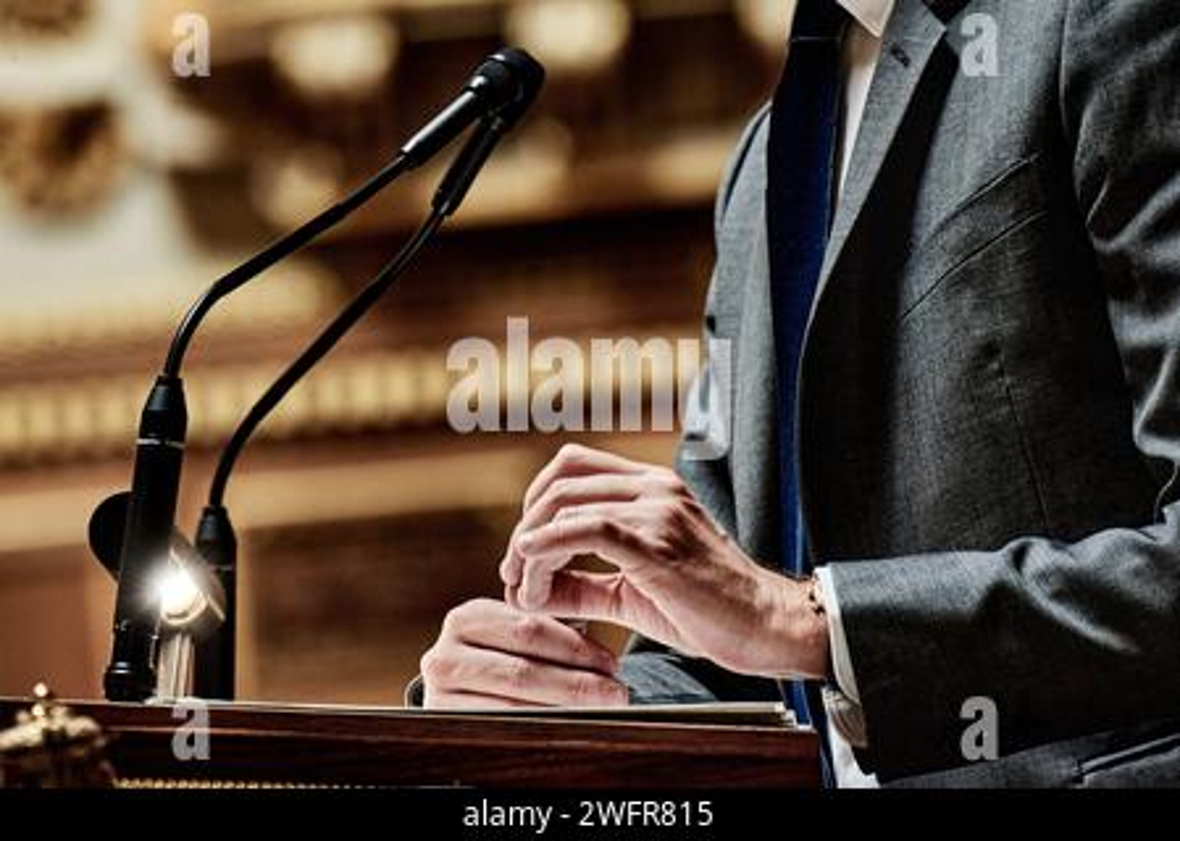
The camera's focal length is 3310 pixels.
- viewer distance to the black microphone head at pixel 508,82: 1.5m
